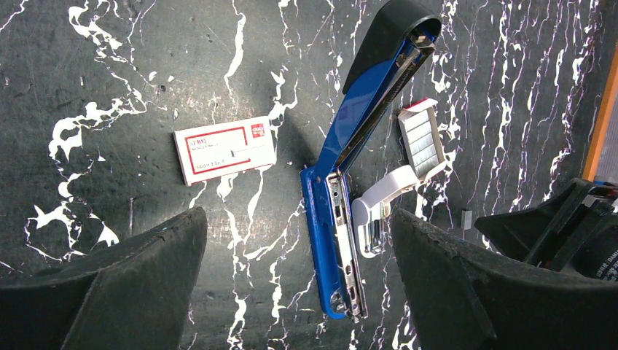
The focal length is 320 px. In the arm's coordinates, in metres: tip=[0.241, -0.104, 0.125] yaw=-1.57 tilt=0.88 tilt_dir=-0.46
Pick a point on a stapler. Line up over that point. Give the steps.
Stapler: pixel (398, 47)
Where the gripper would land: (231, 185)
Gap right in the image ~ 0.050 m
Gap up in the image ~ 0.081 m
Image right, in the arm's axes = (cos(yaw), sin(yaw)) = (cos(-1.57), sin(-1.57)) = (0.001, -1.000)
Image up, in the arm's axes = (-sin(yaw), cos(yaw)) = (1.000, 0.001)
Move = gap right * image right + gap up * image up = 0.050 * (0.001, -1.000) + 0.081 * (1.000, 0.001) = (0.081, -0.050) m
Target = tip + move = (0.241, -0.104) + (0.081, -0.050) = (0.322, -0.154) m
Length of the move = sqrt(0.081**2 + (-0.050)**2) = 0.095 m
Lined up before the move (within 0.02 m)? 0.095 >= 0.02, so no
